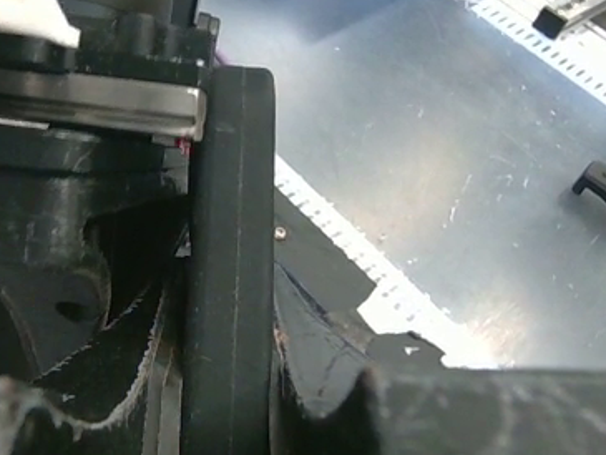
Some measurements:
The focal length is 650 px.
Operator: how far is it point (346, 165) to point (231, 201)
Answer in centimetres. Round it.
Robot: 43
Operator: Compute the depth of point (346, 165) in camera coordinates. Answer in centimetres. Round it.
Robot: 51
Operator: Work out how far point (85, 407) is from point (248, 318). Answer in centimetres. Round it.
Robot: 3
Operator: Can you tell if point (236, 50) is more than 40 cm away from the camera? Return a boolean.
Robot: True
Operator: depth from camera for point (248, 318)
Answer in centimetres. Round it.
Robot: 9
